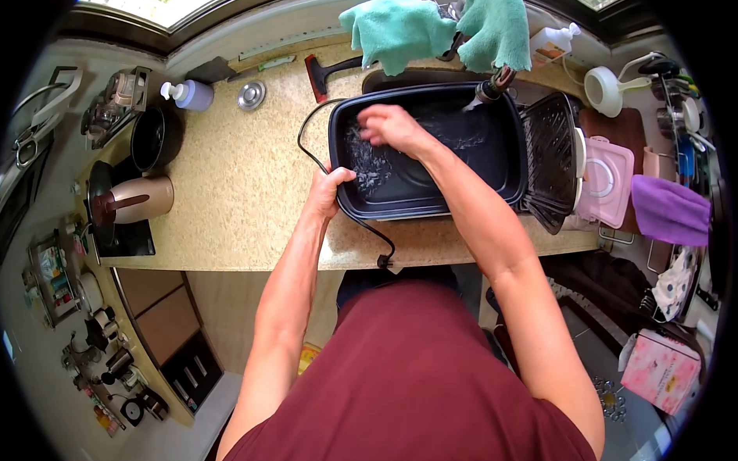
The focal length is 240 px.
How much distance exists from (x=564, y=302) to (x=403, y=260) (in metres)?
1.82

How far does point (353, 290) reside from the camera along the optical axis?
2.131 feet

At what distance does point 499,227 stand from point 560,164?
0.764ft

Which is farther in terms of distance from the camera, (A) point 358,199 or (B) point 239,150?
(B) point 239,150

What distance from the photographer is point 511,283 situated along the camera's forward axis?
262 millimetres

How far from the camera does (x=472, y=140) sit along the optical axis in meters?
0.42

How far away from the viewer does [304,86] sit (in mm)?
503

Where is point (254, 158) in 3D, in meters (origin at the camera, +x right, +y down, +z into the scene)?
(-0.291, -0.189, 0.553)

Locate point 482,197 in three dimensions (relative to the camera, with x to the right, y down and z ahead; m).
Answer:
(0.155, -0.046, 0.302)

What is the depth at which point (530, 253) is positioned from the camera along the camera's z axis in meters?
0.26

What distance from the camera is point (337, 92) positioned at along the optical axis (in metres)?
0.50

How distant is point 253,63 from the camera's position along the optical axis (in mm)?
473

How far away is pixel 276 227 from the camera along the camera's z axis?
0.59 m

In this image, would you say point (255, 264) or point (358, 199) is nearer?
point (358, 199)

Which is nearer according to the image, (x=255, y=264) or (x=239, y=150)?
(x=239, y=150)

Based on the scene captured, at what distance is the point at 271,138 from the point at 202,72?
0.30 m

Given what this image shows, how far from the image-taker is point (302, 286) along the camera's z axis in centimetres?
37.7

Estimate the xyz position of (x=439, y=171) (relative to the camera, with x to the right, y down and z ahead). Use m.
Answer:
(0.105, -0.088, 0.344)

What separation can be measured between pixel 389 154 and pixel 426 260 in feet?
0.91

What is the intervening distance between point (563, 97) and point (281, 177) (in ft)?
2.08

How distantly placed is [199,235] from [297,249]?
1.506 ft
